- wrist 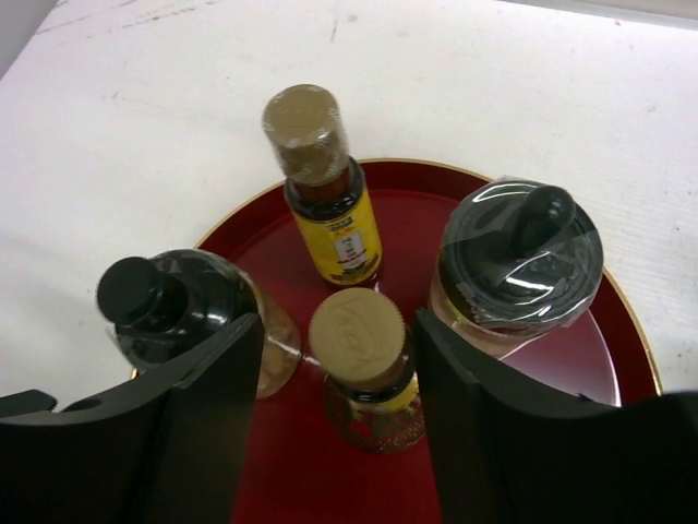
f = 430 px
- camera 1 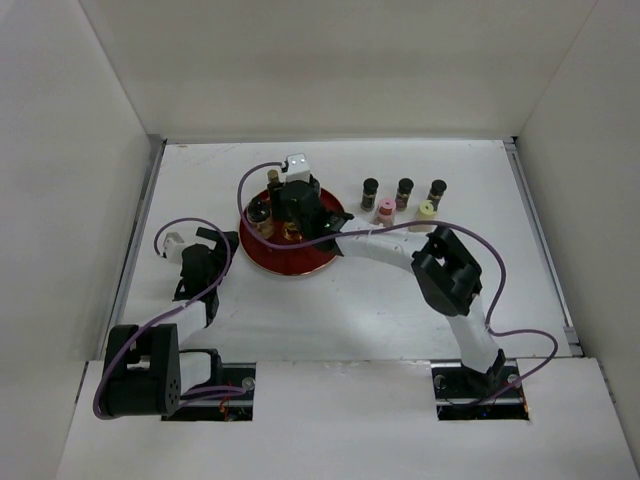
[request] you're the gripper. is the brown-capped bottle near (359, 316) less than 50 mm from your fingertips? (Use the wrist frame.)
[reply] Yep
